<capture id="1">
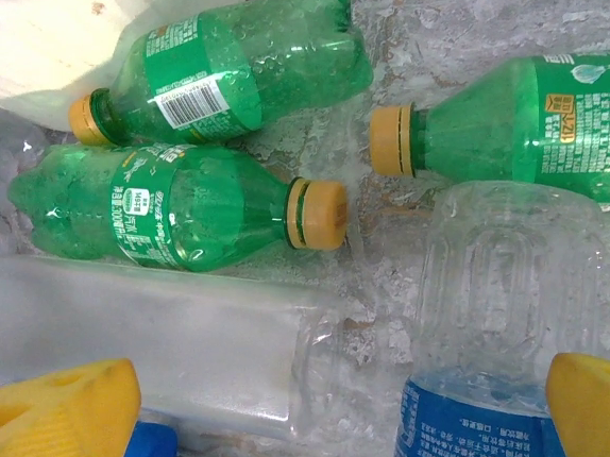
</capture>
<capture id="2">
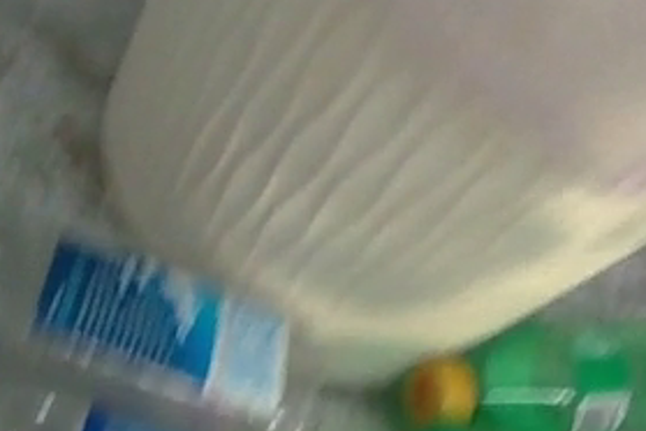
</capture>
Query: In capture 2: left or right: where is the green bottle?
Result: Right
